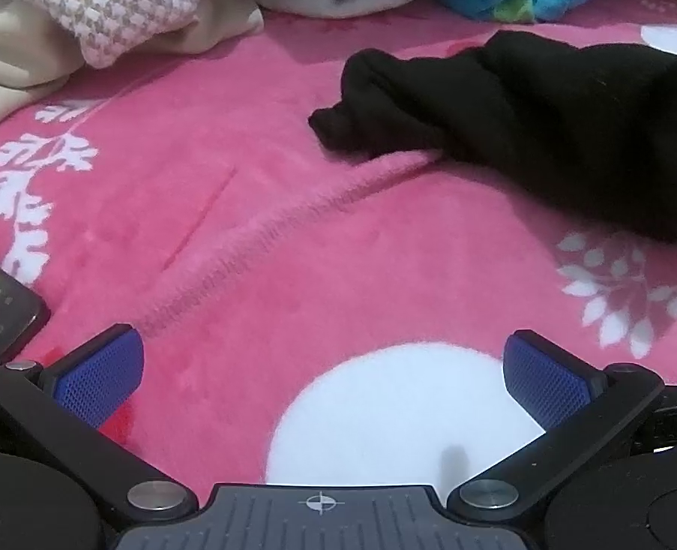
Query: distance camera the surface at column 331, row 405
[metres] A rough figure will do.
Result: Approximately 0.19 m.
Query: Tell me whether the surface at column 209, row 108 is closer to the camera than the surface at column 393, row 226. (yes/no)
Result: No.
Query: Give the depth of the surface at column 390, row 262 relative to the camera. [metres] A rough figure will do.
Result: It's roughly 0.24 m from the lens.
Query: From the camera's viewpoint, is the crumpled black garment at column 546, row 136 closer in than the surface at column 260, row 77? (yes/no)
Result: Yes.
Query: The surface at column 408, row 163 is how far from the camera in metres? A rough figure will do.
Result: Its depth is about 0.28 m.
